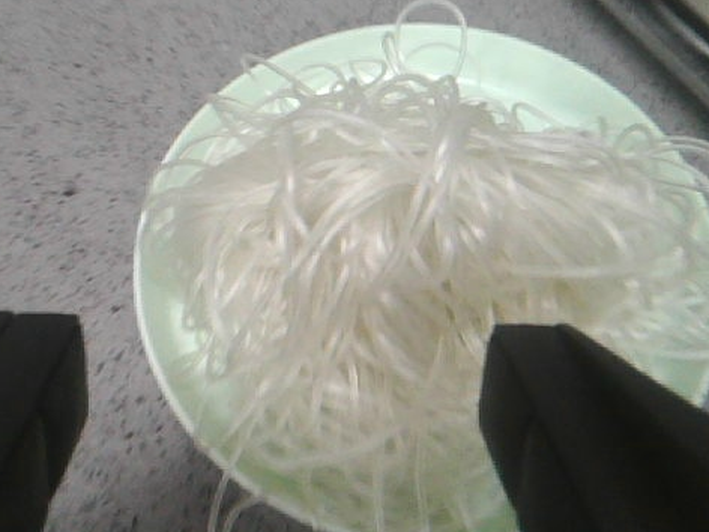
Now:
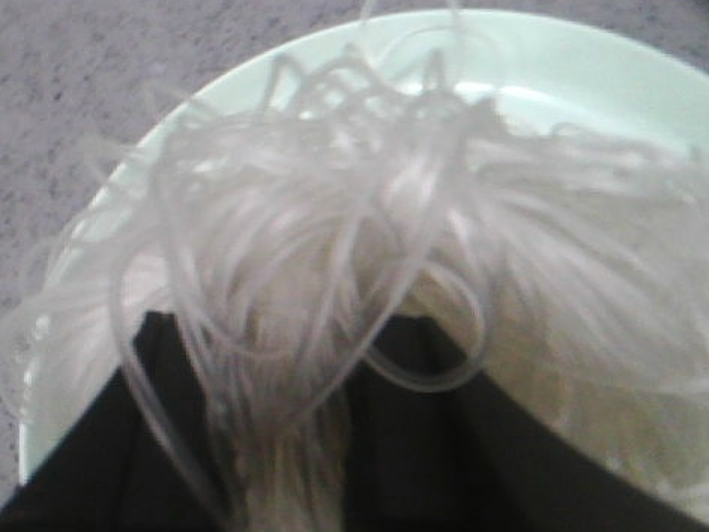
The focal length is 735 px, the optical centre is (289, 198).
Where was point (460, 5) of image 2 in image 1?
[443, 25]
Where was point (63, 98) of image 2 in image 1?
[154, 61]
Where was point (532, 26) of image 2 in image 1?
[488, 38]
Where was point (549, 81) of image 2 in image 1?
[496, 76]
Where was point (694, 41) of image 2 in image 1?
[600, 63]
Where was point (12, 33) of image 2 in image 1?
[117, 14]
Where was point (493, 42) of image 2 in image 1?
[461, 47]
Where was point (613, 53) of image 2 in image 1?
[539, 60]
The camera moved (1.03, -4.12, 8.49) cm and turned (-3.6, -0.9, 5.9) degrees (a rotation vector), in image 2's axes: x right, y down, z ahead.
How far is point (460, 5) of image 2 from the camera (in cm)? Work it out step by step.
Match in image 1: (443, 25)
Lens distortion: small
Without the rotation = (443, 25) rotated by (3.6, 0.9, -5.9) degrees = (436, -41)
Parallax in y = -41 - 5 = -46 px
Pixels from centre = -41 - 198 = -239 px
Depth = (focal length · move down - pixels from centre · move ahead) / parallax = (735 · (-4.12) - (-239) · 8.49) / (-46) = (-3028.2 - (-2029.11)) / (-46) = -999.09 / (-46) = 21.7 cm
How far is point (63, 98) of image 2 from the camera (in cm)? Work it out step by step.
Match in image 1: (154, 61)
Lens distortion: small
Without the rotation = (154, 61) rotated by (3.6, 0.9, -5.9) degrees = (148, 27)
Parallax in x = 148 - 63 = 85 px
Pixels from centre = 148 - 289 = -141 px
Depth = (focal length · move right - pixels from centre · move ahead) / parallax = (735 · 1.03 - (-141) · 8.49) / 85 = (757.05 - (-1197.09)) / 85 = 1954.14 / 85 = 23.0 cm
